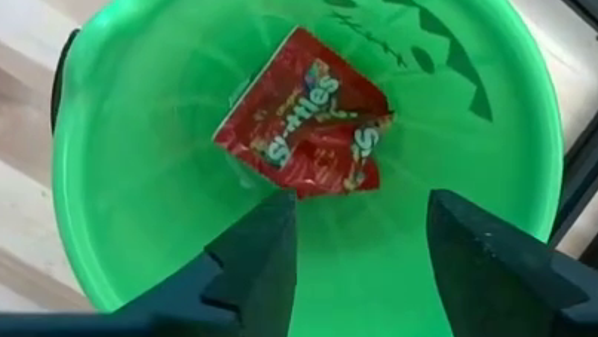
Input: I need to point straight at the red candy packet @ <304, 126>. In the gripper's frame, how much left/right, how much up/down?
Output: left: 2.4 centimeters; down: 3.5 centimeters
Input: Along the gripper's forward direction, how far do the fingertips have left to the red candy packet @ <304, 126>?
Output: 15.5 centimeters
